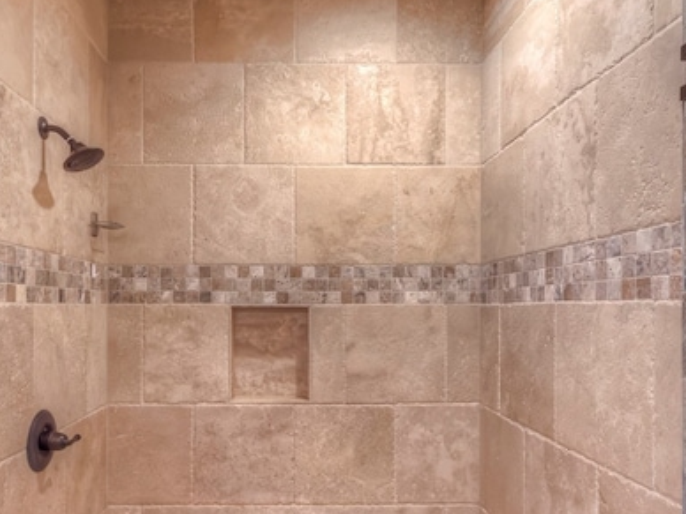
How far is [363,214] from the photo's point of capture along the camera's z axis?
6.98 feet

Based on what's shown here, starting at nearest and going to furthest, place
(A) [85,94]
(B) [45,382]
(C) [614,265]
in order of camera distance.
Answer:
(C) [614,265] < (B) [45,382] < (A) [85,94]

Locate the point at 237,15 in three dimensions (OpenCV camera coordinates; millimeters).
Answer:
(-397, -892, 2148)

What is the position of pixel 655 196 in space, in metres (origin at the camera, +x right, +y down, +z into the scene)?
(0.58, -0.11, 1.13)

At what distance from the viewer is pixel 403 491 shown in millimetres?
2054

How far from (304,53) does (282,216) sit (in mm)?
607

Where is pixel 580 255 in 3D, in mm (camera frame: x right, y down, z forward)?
(562, 0, 1400)

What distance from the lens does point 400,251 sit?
2134 millimetres

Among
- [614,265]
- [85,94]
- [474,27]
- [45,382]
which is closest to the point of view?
[614,265]

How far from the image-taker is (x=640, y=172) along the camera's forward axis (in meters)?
1.18

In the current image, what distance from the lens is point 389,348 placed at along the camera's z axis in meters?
2.10

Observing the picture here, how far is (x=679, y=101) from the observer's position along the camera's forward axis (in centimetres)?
105

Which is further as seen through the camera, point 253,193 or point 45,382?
point 253,193

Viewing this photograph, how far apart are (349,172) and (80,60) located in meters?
0.98

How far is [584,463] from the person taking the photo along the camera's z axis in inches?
52.1

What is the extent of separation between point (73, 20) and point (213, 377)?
4.16 ft

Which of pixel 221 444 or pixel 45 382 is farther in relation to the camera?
pixel 221 444

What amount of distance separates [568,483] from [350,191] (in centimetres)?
121

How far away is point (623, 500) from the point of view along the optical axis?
116 centimetres

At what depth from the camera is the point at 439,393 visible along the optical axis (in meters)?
2.10

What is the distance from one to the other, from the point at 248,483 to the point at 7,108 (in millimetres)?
1443

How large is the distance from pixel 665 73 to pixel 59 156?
1505 mm

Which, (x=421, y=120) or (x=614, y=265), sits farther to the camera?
(x=421, y=120)
